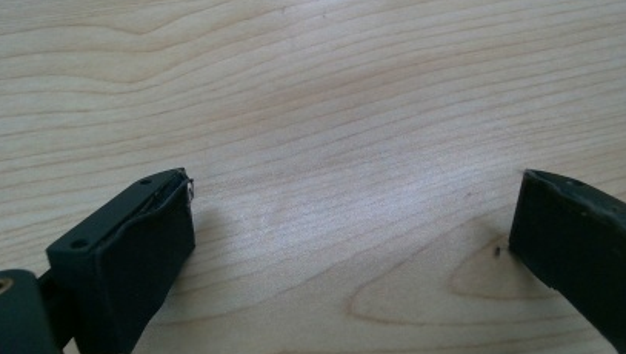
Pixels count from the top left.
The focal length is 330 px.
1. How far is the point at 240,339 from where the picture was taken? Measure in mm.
114 millimetres
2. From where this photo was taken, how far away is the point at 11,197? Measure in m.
0.131 metres
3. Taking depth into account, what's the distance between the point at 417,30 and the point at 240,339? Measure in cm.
14.7 centimetres
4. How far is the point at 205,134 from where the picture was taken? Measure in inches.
5.4 inches
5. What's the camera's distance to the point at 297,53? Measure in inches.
5.8 inches
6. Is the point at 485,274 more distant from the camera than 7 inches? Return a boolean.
false
